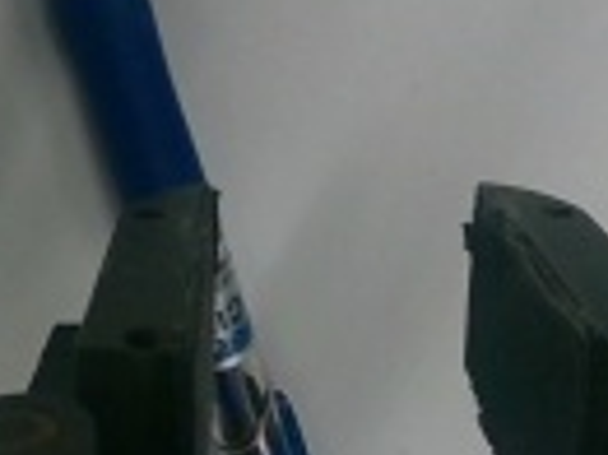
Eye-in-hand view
- the blue pen at <136, 109> z-depth (m): 0.125
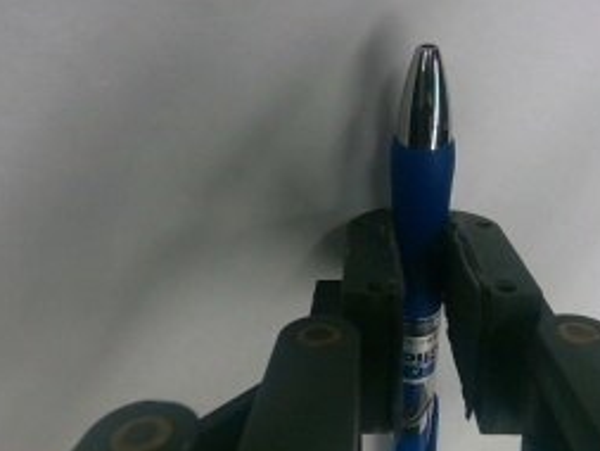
- the point at <458, 53> z-depth (m): 0.094
